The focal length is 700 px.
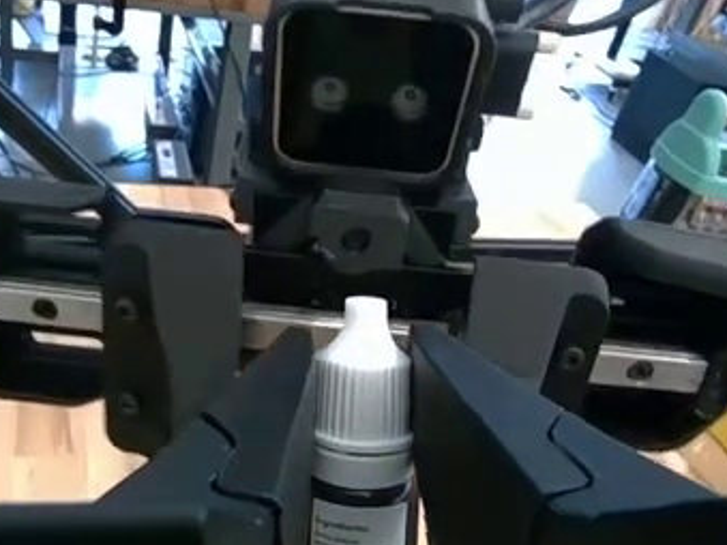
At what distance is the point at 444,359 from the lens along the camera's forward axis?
0.094 meters

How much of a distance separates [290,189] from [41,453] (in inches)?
13.22

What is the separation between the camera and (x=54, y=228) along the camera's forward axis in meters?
0.170

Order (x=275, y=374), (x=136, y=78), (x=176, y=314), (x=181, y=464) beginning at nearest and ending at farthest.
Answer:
(x=181, y=464)
(x=275, y=374)
(x=176, y=314)
(x=136, y=78)

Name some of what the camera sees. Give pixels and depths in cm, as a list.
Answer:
- small white dropper bottle (359, 475): 9.6 cm

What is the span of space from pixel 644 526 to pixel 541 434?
2.5cm

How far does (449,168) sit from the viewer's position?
175 millimetres

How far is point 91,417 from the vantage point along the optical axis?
454 millimetres

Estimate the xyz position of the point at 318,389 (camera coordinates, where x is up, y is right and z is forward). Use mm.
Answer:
(-16, -6, 96)

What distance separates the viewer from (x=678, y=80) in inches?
130.93

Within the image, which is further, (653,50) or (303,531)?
(653,50)

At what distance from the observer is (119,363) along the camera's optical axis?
0.505ft

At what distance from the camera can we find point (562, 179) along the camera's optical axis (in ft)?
10.165

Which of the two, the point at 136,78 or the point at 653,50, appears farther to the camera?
the point at 653,50

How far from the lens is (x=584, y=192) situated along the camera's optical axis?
9.962 feet

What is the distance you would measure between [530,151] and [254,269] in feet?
10.707

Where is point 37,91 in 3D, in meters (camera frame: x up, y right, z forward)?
(0.699, -1.258, 2.587)

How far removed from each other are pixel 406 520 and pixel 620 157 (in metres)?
3.662
